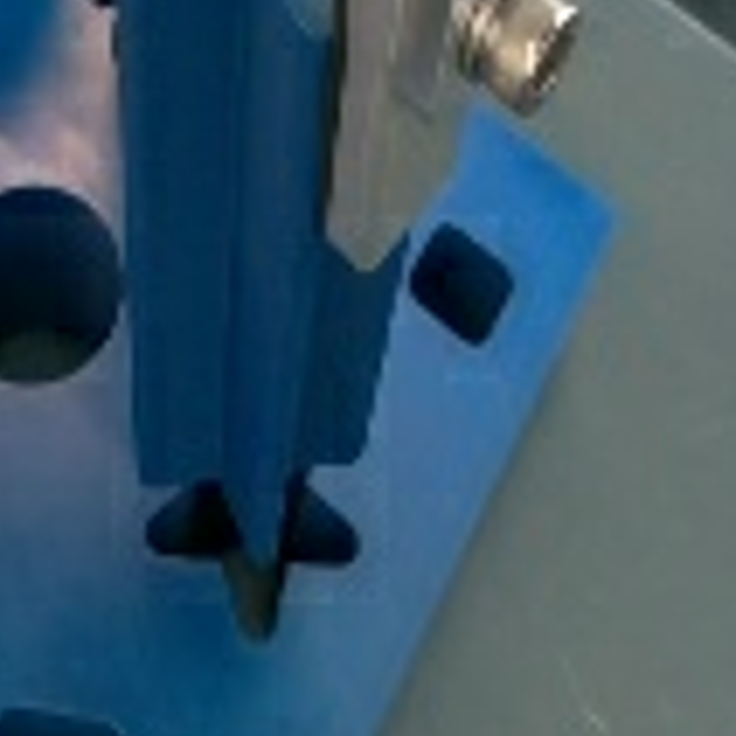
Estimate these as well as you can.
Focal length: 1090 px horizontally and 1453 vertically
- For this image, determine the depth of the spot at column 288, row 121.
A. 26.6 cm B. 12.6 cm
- B. 12.6 cm
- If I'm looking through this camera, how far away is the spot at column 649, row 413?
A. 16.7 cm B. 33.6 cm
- B. 33.6 cm
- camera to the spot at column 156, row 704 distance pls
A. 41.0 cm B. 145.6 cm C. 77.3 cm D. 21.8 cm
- D. 21.8 cm
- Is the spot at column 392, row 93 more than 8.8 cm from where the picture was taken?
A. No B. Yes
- B. Yes
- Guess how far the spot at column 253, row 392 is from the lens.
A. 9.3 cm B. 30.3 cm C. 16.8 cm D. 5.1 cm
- C. 16.8 cm
